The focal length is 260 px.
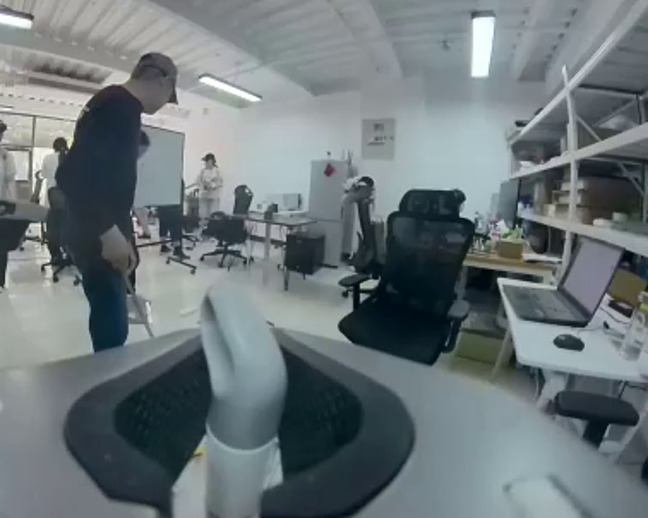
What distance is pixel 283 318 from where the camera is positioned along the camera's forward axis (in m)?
2.273

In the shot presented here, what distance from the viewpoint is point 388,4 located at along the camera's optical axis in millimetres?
1829

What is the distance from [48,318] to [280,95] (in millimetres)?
4753

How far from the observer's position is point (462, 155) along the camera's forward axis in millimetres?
3200

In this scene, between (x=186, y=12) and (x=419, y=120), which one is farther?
(x=419, y=120)

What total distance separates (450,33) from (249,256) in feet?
12.460

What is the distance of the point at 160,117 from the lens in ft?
14.010

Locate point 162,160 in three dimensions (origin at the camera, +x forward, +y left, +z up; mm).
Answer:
(2334, 1763, 1063)

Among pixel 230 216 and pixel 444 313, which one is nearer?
pixel 444 313

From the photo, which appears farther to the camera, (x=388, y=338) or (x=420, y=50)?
(x=420, y=50)

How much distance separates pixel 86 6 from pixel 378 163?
13.457ft

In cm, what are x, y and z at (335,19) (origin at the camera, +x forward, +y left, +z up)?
(208.0, -28.8, 245.5)

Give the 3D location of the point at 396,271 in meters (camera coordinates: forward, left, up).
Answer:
(1.670, -0.450, -0.084)

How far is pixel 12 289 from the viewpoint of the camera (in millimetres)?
1416

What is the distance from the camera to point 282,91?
4087mm

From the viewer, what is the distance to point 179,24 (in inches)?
71.39

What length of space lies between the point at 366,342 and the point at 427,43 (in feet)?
10.706

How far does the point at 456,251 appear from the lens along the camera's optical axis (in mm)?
1468

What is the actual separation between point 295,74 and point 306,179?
170.1 centimetres

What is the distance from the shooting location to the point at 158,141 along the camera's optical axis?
2227 millimetres

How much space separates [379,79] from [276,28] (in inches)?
68.98
